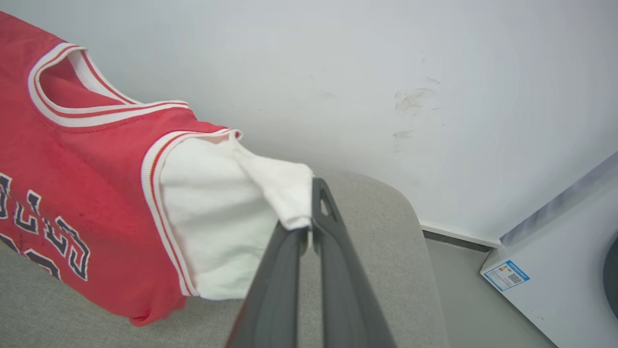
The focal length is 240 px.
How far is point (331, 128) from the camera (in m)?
0.60
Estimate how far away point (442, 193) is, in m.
0.69
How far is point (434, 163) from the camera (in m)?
0.63
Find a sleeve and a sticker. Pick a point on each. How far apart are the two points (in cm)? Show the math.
Sleeve: pixel (213, 197), depth ≈ 12.9 cm
Sticker: pixel (505, 276), depth ≈ 69.7 cm
Offset across the image ≈ 72.5 cm
Depth offset = 69.7 - 12.9 = 56.8 cm
Straight-line distance = √(offset across the image² + depth offset²) = √(72.5² + 56.8²) = 92.1 cm
